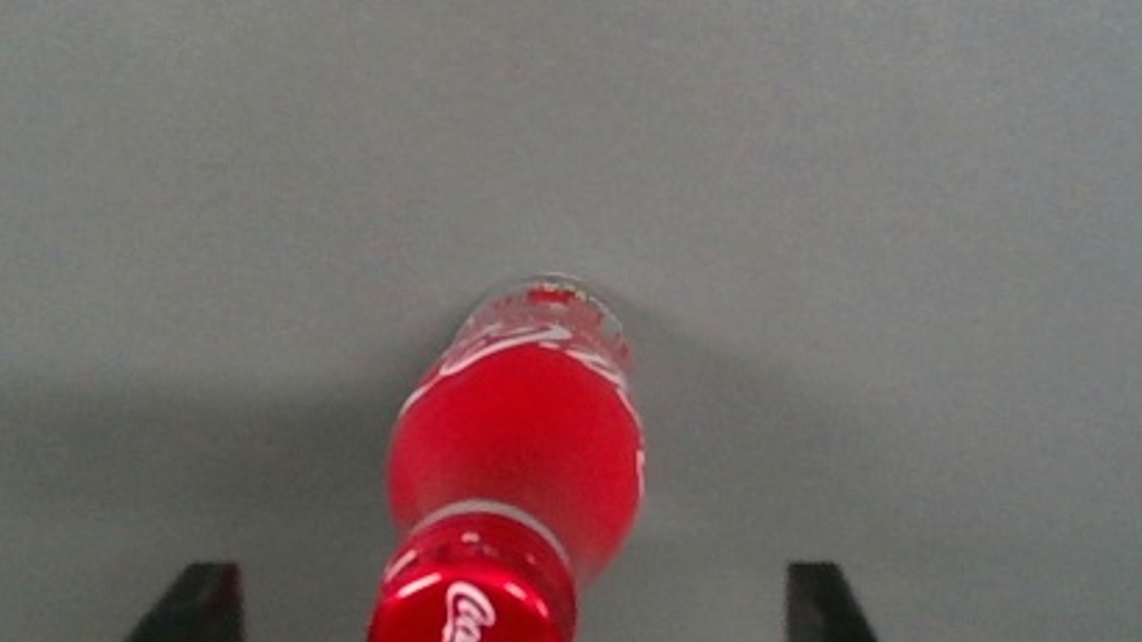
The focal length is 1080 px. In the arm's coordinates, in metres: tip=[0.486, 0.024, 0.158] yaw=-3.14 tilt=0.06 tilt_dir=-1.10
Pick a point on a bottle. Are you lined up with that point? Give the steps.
Bottle: pixel (515, 446)
Going straight down, the gripper lands at: (501, 594)
Error right in the image ~ 0.000 m
Error up in the image ~ 0.015 m
Image right, in the arm's axes = (cos(yaw), sin(yaw)) = (cos(-3.14), sin(-3.14)) = (-1.000, -0.002)
Image up, in the arm's axes = (-sin(yaw), cos(yaw)) = (0.002, -1.000)
Move = error right * image right + error up * image up = 0.000 * (-1.000, -0.002) + 0.015 * (0.002, -1.000) = (0.000, -0.015) m
Goal = tip + move = (0.486, 0.024) + (0.000, -0.015) = (0.486, 0.009) m
Length of the move = sqrt(0.000**2 + (-0.015)**2) = 0.015 m
Lined up (within 0.02 m)? 0.015 < 0.02, so yes
